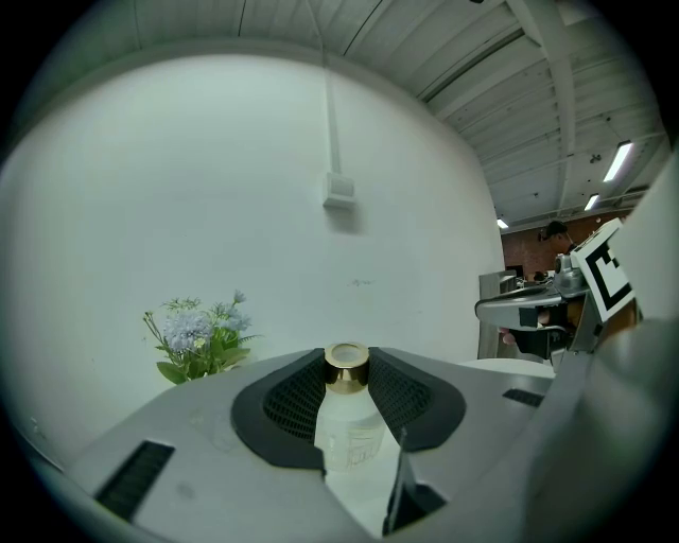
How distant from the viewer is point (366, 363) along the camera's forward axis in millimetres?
99

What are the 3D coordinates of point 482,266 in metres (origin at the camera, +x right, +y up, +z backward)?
(0.938, 0.036, -0.869)

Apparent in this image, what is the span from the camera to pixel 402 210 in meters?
0.553

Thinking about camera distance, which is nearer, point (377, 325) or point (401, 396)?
point (401, 396)

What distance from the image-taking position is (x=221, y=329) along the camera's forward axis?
188mm

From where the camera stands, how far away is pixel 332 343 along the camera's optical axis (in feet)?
1.312

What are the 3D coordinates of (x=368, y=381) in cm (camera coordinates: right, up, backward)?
(1.9, -7.8, -10.1)

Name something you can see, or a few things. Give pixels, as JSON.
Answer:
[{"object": "bottle", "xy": [348, 430]}]

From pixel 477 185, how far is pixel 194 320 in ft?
5.944

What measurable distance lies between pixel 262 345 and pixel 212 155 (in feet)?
1.628

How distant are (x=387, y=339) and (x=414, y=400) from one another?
456 mm

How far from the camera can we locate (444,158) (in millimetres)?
784

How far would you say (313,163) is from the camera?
16.24 inches

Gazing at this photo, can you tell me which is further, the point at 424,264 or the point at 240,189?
the point at 424,264

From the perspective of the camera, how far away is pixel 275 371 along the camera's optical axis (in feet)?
0.241

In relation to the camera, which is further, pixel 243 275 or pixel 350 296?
pixel 350 296

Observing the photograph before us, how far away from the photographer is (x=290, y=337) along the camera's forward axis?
35.6 centimetres

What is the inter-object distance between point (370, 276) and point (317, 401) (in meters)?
0.395
